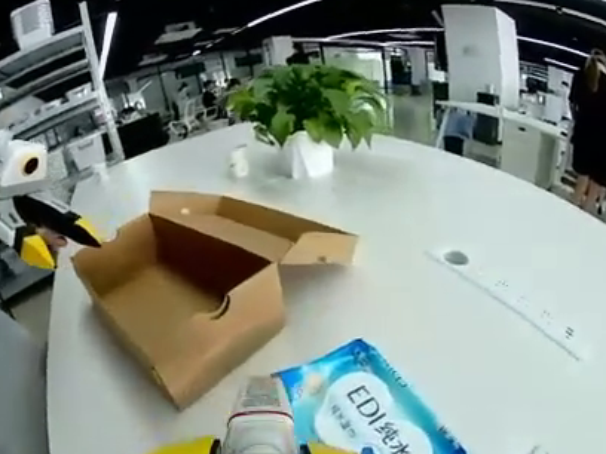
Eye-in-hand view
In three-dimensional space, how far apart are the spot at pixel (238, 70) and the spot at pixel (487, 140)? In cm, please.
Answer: 467.5cm
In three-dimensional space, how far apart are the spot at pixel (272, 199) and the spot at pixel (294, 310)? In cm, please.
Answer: 36.2cm
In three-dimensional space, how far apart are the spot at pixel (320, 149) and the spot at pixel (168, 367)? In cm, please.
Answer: 63.7cm
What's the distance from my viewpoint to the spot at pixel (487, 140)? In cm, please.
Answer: 371.2cm
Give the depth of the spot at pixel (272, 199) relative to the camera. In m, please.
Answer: 0.691m
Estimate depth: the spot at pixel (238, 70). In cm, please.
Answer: 577.2cm
